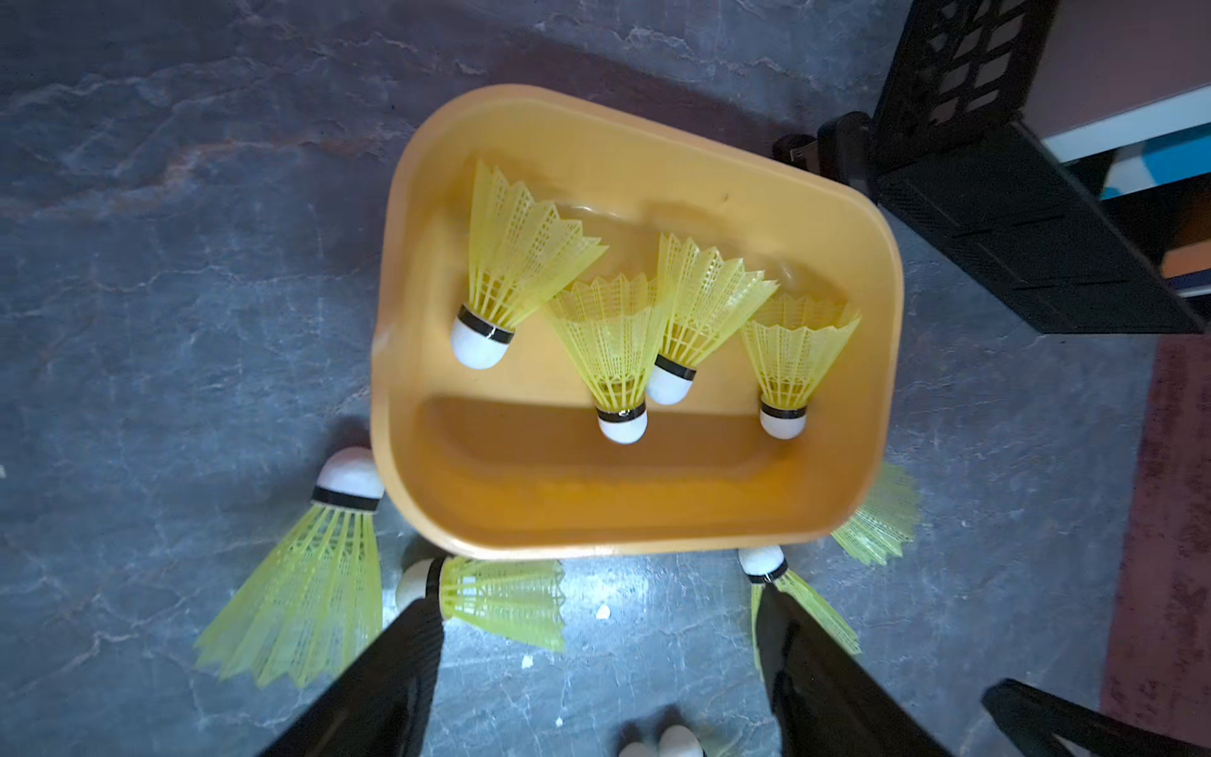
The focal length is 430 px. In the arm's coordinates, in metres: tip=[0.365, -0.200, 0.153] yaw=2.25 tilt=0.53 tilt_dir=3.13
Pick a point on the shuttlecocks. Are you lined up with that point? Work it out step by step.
Shuttlecocks: at (518, 262)
Where the gripper would land: (510, 462)
Gap right in the picture ≈ -0.001 m
Gap up in the picture ≈ 0.087 m
Picture right, in the arm's axes = (cos(yaw), sin(yaw)) = (cos(2.25), sin(2.25)) = (-0.628, 0.778)
Picture up, in the arm's axes = (-sin(yaw), cos(yaw)) = (-0.778, -0.628)
Move = gap right * picture right + gap up * picture up = -0.001 * (-0.628, 0.778) + 0.087 * (-0.778, -0.628) = (-0.067, -0.055) m
Goal = tip + move = (0.365, -0.200) + (-0.067, -0.055) = (0.298, -0.255) m
Length of the move = sqrt((-0.067)^2 + (-0.055)^2) = 0.087 m
Lined up (within 0.02 m)? 0.087 >= 0.02, so no
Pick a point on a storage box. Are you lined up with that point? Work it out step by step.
Storage box: at (393, 366)
Where the gripper would land: (510, 462)
Gap right in the picture ≈ -0.047 m
Gap up in the picture ≈ 0.050 m
Picture right, in the arm's axes = (cos(yaw), sin(yaw)) = (cos(2.25), sin(2.25)) = (-0.628, 0.778)
Picture up, in the arm's axes = (-sin(yaw), cos(yaw)) = (-0.778, -0.628)
Move = gap right * picture right + gap up * picture up = -0.047 * (-0.628, 0.778) + 0.050 * (-0.778, -0.628) = (-0.009, -0.068) m
Goal = tip + move = (0.365, -0.200) + (-0.009, -0.068) = (0.356, -0.268) m
Length of the move = sqrt((-0.009)^2 + (-0.068)^2) = 0.069 m
Lined up (within 0.02 m)? 0.069 >= 0.02, so no
